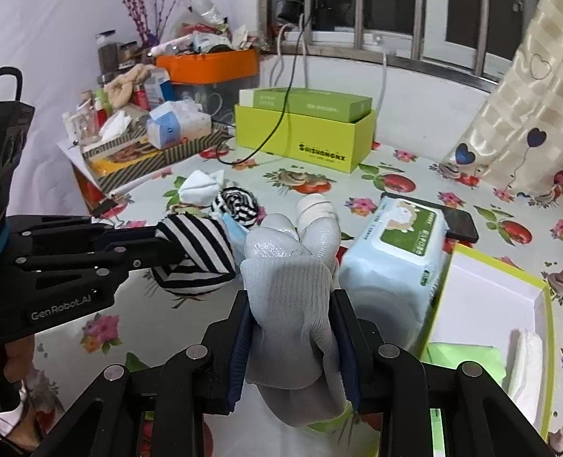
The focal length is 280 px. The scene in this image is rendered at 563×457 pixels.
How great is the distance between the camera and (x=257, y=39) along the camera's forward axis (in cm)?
62.6

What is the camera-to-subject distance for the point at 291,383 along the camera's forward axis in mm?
99

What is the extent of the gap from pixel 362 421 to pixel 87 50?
130.9 cm

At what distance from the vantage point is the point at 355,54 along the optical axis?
0.542m

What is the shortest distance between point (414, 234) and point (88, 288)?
27.4 cm

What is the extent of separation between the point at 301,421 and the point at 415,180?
1.632 ft

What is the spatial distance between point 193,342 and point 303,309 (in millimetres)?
187

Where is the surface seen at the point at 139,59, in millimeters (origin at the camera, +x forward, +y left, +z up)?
(803, 532, 623)

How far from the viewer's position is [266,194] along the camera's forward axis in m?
0.444

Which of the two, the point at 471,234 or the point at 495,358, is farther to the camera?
the point at 471,234

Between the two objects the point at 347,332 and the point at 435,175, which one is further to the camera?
the point at 435,175

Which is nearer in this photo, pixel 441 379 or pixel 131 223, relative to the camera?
pixel 441 379

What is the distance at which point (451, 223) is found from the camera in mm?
370

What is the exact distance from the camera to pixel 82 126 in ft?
2.066

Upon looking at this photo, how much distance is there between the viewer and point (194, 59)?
22.54 inches

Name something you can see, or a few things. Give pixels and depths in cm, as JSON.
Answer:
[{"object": "grey work glove", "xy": [290, 280], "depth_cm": 10.3}]

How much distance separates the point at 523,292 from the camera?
25.5 cm

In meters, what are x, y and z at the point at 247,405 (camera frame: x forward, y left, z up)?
(0.197, 0.029, -0.146)
